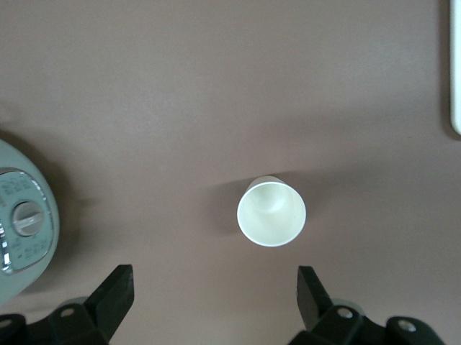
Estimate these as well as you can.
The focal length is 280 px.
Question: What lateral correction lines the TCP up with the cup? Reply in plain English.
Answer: The lateral move that lines the hand up with the cup is 6.4 cm to the right.

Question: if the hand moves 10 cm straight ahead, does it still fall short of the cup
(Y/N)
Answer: Y.

